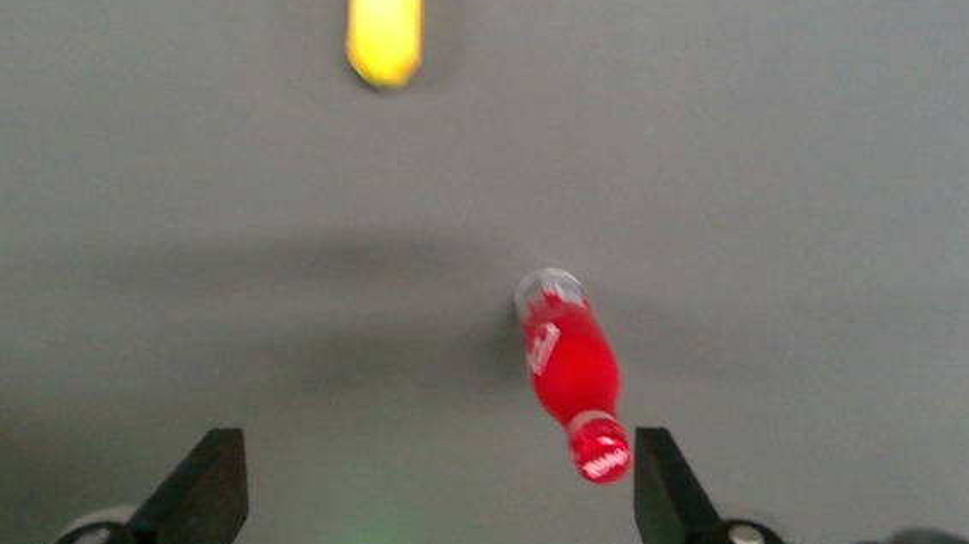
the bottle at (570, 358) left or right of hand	Right
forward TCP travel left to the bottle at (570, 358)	196 millimeters
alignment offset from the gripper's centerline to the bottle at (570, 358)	61 millimeters to the right; 49 millimeters down
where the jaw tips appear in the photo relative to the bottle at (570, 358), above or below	Below
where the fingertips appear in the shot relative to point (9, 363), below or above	Below
